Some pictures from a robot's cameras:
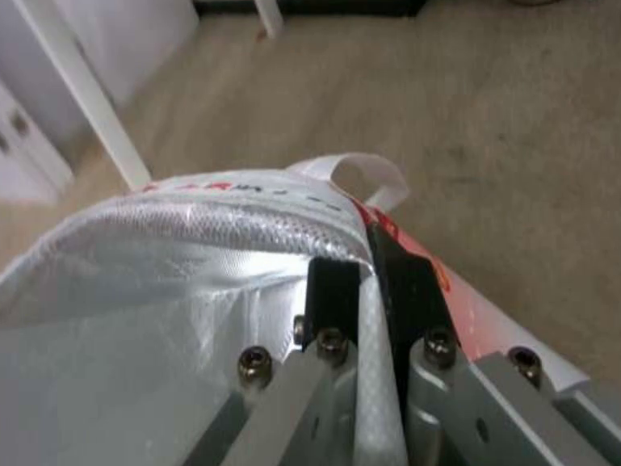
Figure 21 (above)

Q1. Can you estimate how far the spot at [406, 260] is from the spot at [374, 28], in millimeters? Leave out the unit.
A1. 945

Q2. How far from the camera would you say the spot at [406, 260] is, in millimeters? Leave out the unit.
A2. 119

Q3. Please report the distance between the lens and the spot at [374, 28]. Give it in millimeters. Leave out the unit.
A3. 970

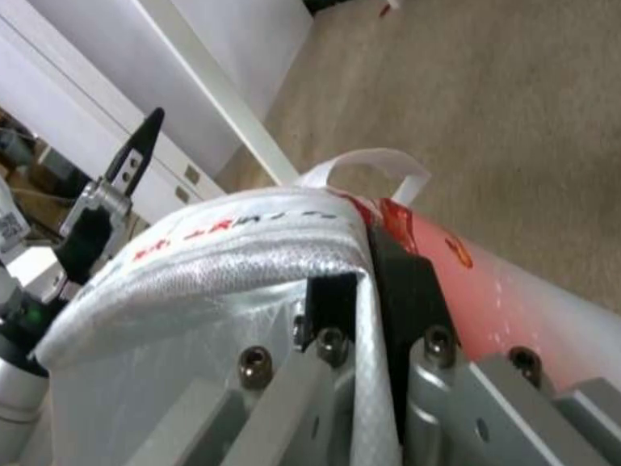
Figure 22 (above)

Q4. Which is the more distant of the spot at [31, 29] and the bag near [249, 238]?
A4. spot at [31, 29]

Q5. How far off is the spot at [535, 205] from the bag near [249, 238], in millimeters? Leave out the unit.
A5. 585

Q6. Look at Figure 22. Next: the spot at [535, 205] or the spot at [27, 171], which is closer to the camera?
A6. spot at [535, 205]

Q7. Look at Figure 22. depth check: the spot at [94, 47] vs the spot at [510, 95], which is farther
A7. spot at [94, 47]

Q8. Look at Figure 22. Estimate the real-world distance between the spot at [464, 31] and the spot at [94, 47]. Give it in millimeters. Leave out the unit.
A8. 991

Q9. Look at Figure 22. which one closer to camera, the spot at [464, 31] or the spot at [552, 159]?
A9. spot at [552, 159]

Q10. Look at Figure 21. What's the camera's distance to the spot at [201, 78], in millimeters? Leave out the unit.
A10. 1205

